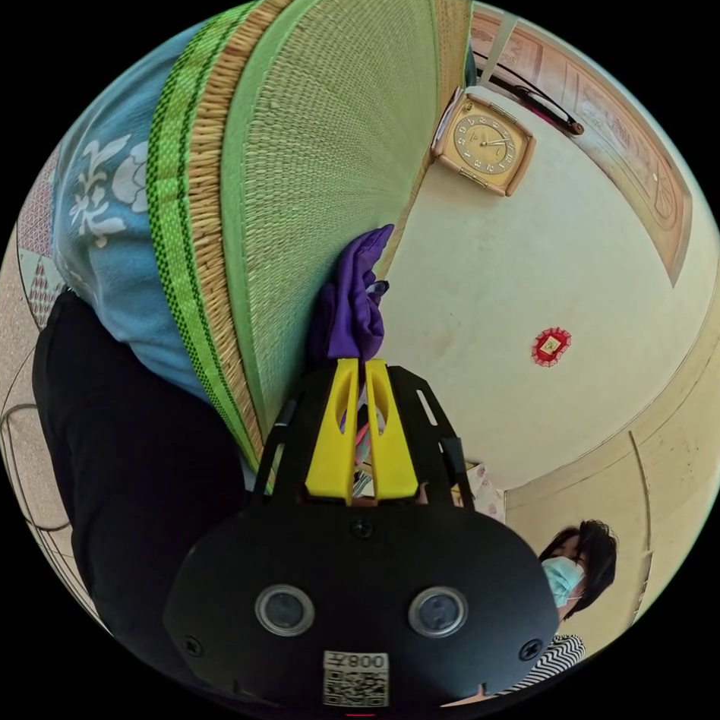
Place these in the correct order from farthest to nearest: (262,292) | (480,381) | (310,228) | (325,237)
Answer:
(480,381) → (325,237) → (310,228) → (262,292)

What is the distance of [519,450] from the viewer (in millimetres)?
1822

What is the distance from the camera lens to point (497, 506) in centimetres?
179.1

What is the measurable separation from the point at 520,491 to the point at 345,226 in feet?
12.470

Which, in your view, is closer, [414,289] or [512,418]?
[414,289]

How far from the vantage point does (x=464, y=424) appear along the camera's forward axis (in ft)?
5.866

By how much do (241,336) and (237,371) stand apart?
0.032 m

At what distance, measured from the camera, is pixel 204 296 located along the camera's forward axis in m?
0.090

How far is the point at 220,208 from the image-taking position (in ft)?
0.240

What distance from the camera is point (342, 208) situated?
223 millimetres

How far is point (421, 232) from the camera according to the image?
98.4cm

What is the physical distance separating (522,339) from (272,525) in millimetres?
1559

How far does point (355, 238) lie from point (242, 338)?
0.945ft

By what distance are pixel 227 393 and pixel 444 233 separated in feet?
3.894

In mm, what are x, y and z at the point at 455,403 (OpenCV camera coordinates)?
(795, 359, 1660)

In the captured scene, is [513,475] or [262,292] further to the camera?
[513,475]

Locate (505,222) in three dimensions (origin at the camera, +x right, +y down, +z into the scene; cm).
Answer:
(73.2, -70.6, 80.3)

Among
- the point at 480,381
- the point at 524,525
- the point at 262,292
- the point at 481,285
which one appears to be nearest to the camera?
the point at 262,292

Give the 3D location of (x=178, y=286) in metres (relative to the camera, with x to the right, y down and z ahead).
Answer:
(-0.081, -0.033, 0.072)

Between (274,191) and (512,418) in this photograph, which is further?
(512,418)

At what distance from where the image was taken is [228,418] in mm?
150

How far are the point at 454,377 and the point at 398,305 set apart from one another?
0.689 m

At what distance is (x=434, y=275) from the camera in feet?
3.640
